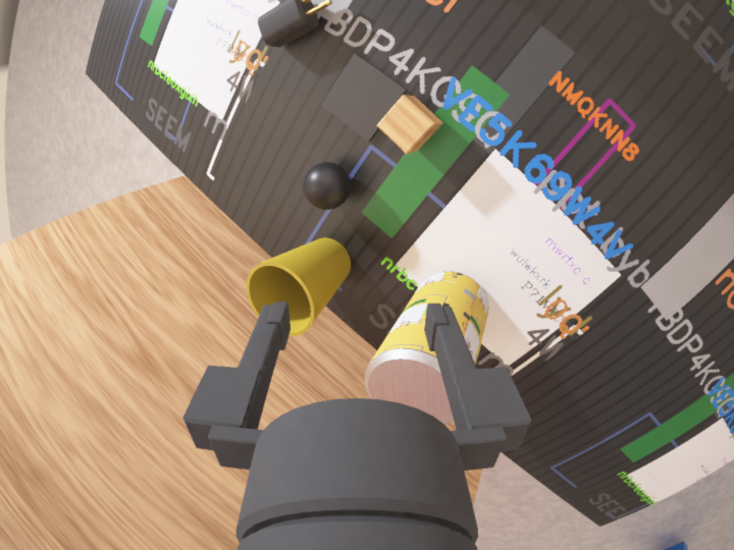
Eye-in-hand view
Subtracting the depth of the can near column 410, row 353 from that of the cup near column 312, row 272 gives 7.3 cm.
The surface at column 181, row 425 appears at a camera distance of 48.8 cm.
In camera coordinates, the charger near column 289, row 21 has a depth of 24.0 cm.
In terms of distance to the camera, between the surface at column 494, row 324 and the tile near column 363, row 97 the larger belongs to the surface at column 494, row 324.
Between the cube near column 409, row 123 and the ball near column 326, row 185, the one closer to the camera is the cube.
The range from the camera to the surface at column 661, row 337 is 24.6 cm.
Between the surface at column 499, row 531 and the surface at column 178, row 47, the one that lies farther from the camera is the surface at column 499, row 531.
